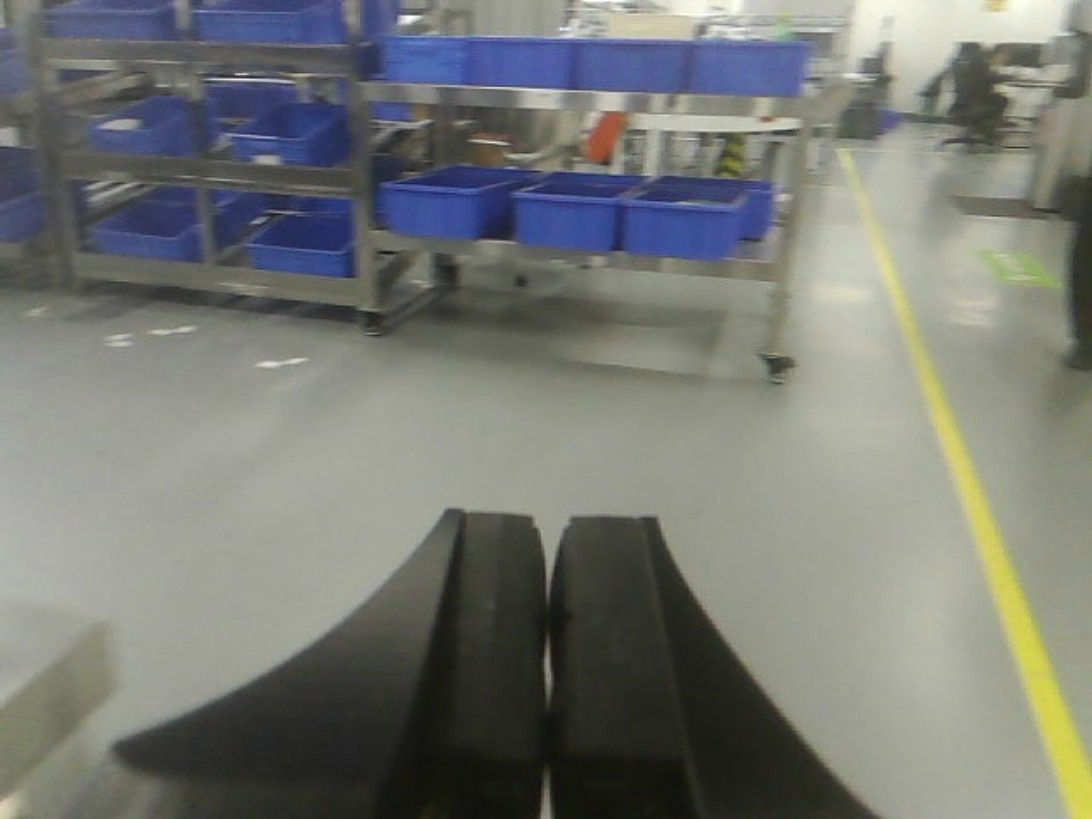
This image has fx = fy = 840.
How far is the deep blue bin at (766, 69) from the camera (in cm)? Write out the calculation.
True size: about 31.3 cm
Edges: (693, 69), (806, 69)
Apparent size = 806 - 693 = 113 px
Depth = focal length * true size / apparent size = 840 * 31.3 / 113 = 232.7 cm
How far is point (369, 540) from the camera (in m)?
1.840
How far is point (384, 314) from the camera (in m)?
3.066
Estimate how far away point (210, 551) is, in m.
1.789
